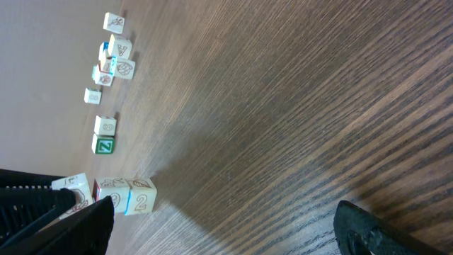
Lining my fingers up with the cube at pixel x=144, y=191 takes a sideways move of 0.089 m left.
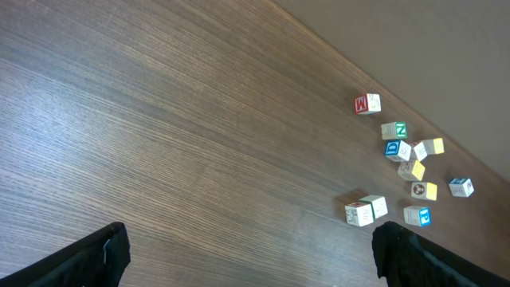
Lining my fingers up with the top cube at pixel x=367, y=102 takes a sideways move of 0.191 m right.
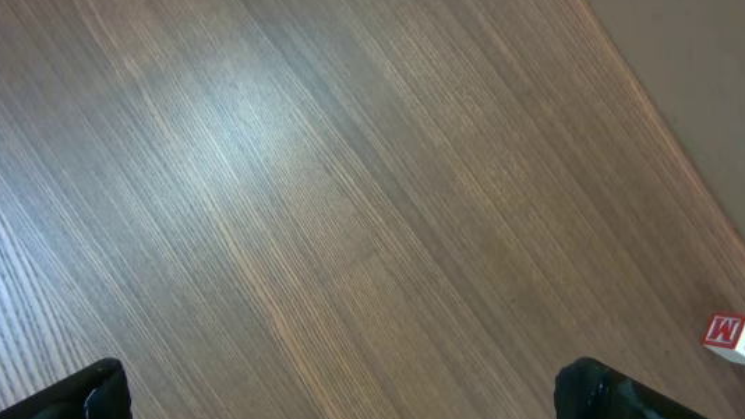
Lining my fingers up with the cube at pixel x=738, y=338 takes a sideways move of 0.300 m right.
